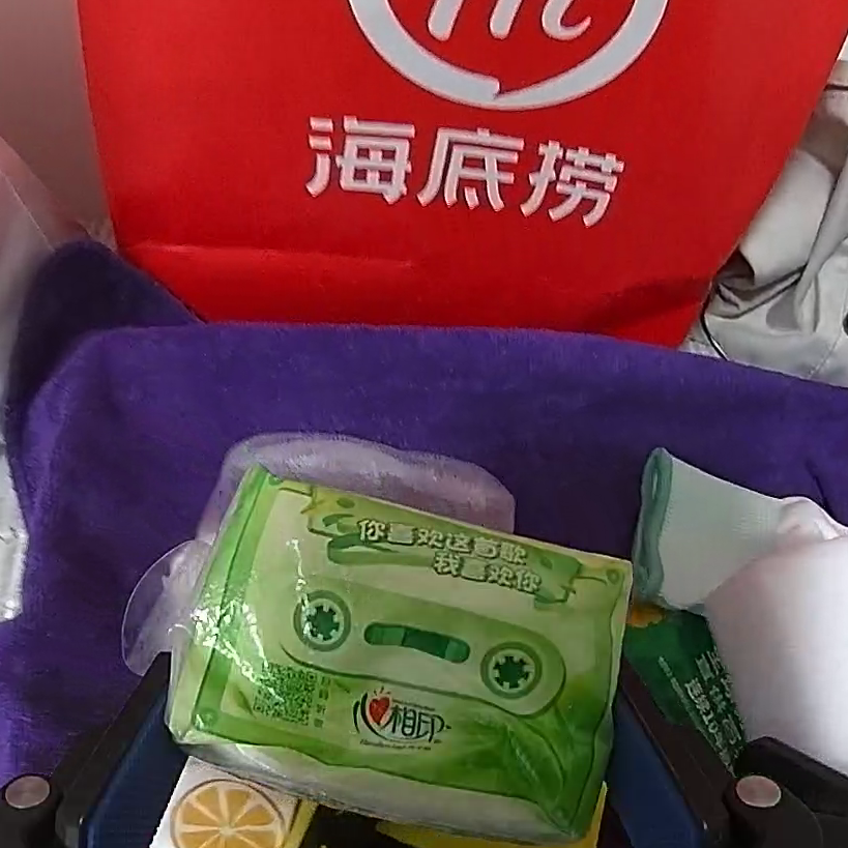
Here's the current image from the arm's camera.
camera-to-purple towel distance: 7.1 inches
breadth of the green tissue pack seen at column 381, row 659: 2.0 inches
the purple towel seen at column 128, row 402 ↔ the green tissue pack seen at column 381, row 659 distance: 5.0 inches
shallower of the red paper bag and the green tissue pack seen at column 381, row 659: the green tissue pack
